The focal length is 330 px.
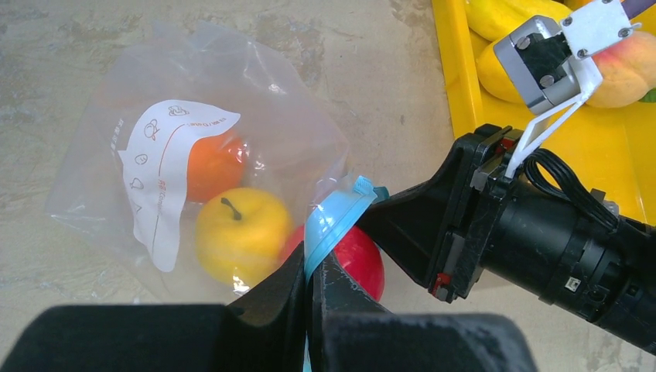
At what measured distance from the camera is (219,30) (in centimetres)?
34.0

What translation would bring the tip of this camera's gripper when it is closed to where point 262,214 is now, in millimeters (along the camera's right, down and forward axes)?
(-44, -6, 96)

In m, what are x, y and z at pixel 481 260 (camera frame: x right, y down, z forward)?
(0.081, 0.039, 0.181)

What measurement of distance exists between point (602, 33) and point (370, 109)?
234 mm

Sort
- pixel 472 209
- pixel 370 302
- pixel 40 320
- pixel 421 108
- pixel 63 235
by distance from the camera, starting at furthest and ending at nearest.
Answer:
pixel 421 108 → pixel 63 235 → pixel 472 209 → pixel 370 302 → pixel 40 320

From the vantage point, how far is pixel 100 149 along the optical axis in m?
0.305

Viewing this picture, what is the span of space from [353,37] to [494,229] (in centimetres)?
27.4

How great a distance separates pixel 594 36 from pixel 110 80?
1.218ft

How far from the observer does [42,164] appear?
0.296 meters

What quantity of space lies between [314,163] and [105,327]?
0.990ft

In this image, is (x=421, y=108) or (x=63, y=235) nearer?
(x=63, y=235)

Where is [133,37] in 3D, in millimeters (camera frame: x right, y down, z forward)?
(-198, -150, 326)

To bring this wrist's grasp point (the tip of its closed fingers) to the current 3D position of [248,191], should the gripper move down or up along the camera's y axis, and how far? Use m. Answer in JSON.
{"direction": "up", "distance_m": 0.022}

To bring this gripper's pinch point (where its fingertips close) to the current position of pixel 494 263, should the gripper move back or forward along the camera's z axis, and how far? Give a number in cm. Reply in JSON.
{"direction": "forward", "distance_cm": 3.1}

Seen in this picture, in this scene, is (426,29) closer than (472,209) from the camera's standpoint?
No

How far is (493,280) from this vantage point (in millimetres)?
340

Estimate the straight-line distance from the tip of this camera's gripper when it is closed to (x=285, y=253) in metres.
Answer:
0.093

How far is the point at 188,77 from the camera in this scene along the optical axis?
326 millimetres

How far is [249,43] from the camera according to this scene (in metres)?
0.341

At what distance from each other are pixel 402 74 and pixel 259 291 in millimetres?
328

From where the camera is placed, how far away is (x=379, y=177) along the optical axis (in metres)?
0.340

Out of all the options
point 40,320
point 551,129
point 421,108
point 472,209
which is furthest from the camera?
point 421,108

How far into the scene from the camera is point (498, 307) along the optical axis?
33.6 centimetres

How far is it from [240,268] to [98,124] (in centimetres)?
21.0

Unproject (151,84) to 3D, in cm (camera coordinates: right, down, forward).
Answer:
(-17.7, -10.2, 32.1)

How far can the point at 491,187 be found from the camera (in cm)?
15.5

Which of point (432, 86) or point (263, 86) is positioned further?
point (432, 86)
